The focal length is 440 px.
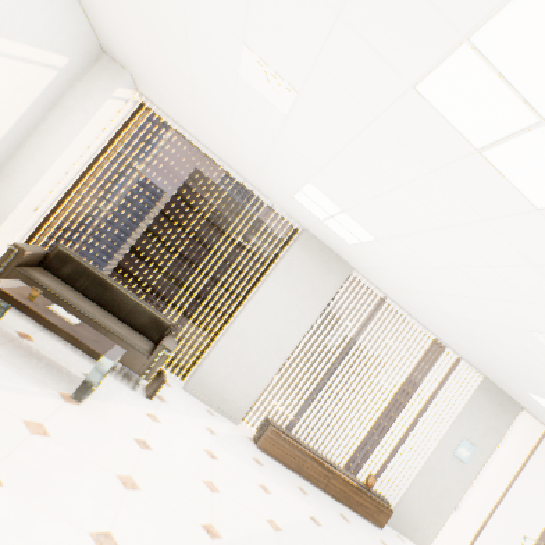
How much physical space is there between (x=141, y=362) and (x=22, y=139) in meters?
3.06

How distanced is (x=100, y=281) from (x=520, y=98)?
5097mm

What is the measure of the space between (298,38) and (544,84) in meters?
1.47

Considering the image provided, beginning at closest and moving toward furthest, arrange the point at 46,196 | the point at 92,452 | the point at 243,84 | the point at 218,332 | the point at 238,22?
the point at 238,22
the point at 92,452
the point at 243,84
the point at 46,196
the point at 218,332

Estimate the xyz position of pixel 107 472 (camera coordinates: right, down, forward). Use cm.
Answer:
(-118, 147, 330)

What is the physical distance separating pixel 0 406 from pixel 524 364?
17.5ft

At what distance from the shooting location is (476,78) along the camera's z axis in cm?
195

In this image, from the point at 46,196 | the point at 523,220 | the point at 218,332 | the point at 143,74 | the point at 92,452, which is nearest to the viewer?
the point at 523,220

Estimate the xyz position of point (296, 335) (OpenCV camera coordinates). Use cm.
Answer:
(41, 99, 681)

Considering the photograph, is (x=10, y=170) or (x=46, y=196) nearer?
(x=10, y=170)

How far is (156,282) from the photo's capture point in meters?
62.1

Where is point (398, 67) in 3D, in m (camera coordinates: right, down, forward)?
(0.65, -1.03, 2.27)

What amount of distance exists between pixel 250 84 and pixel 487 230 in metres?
2.17

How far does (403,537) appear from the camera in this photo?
6968mm

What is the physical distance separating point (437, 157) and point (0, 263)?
4.56 metres

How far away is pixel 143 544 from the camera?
9.15 ft

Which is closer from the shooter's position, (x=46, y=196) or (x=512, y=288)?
(x=512, y=288)

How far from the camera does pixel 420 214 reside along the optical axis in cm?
356

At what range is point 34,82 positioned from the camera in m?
5.23

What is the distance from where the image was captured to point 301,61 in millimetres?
2885

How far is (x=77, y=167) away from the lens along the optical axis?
21.6ft

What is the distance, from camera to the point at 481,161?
2.42m

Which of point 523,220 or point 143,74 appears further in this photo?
point 143,74
